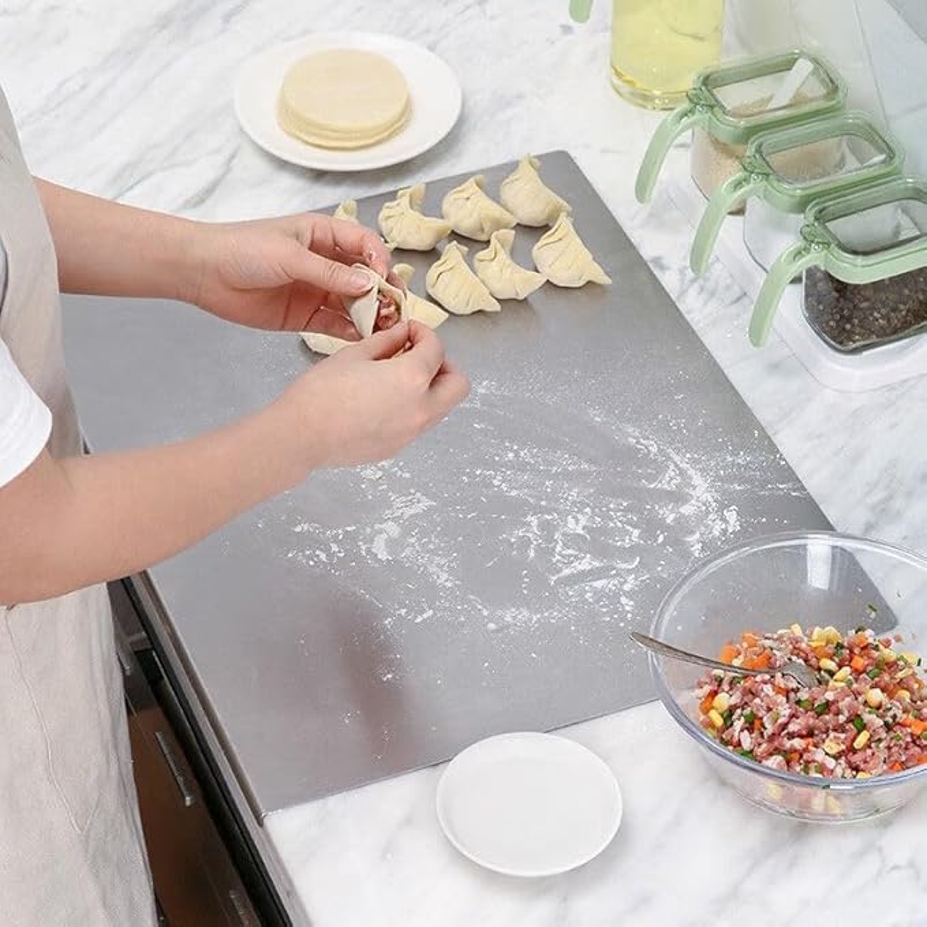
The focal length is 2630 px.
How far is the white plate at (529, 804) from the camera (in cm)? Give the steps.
Edge pixels: (435, 804), (623, 804)
Physical size ≈ 9.3 cm
Size in the image = 623 - 435 = 188 px
Depth = focal length · physical size / size in the image = 2630 · 9.3 / 188 = 130.1 cm
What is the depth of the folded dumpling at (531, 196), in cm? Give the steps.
Edge pixels: (515, 168), (553, 224)
Physical size ≈ 4.2 cm
Size in the image = √((553 - 515)² + (224 - 168)²) = 68 px
Depth = focal length · physical size / size in the image = 2630 · 4.2 / 68 = 162.4 cm
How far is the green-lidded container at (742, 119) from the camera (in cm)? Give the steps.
Edge pixels: (634, 190), (839, 79)
Physical size ≈ 13.9 cm
Size in the image = √((839 - 634)² + (190 - 79)²) = 233 px
Depth = focal length · physical size / size in the image = 2630 · 13.9 / 233 = 156.9 cm
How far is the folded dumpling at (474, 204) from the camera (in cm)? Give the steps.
Edge pixels: (451, 189), (490, 238)
Physical size ≈ 3.8 cm
Size in the image = √((490 - 451)² + (238 - 189)²) = 63 px
Depth = focal length · physical size / size in the image = 2630 · 3.8 / 63 = 158.6 cm
